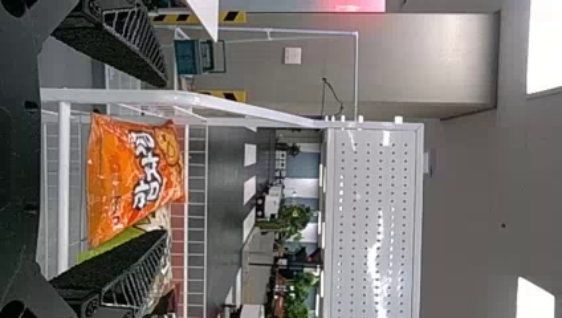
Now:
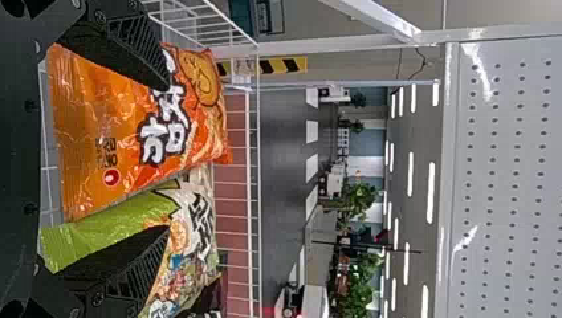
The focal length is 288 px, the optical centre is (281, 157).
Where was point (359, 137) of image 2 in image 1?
[296, 159]
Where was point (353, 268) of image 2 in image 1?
[289, 289]
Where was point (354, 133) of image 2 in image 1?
[291, 155]
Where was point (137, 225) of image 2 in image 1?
hidden
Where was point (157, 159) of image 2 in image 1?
[140, 205]
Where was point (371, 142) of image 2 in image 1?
[307, 164]
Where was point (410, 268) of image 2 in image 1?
hidden
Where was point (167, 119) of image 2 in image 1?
[149, 180]
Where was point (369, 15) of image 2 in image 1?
[276, 120]
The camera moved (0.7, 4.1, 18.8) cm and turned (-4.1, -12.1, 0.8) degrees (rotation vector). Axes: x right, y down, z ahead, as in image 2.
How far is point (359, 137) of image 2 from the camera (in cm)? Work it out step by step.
Same point in image 1: (296, 159)
Lens distortion: small
Corrected for the turn = (296, 159) rotated by (4.1, 12.1, -0.8) degrees = (359, 137)
Parallax in x = 359 − 359 = 0 px, too small to triangulate
Depth ≈ 845.4 cm
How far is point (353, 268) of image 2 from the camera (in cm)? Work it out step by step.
Same point in image 1: (289, 289)
Lens distortion: small
Corrected for the turn = (289, 289) rotated by (4.1, 12.1, -0.8) degrees = (352, 268)
Parallax in x = 352 − 353 = -1 px, too small to triangulate
Depth ≈ 837.8 cm
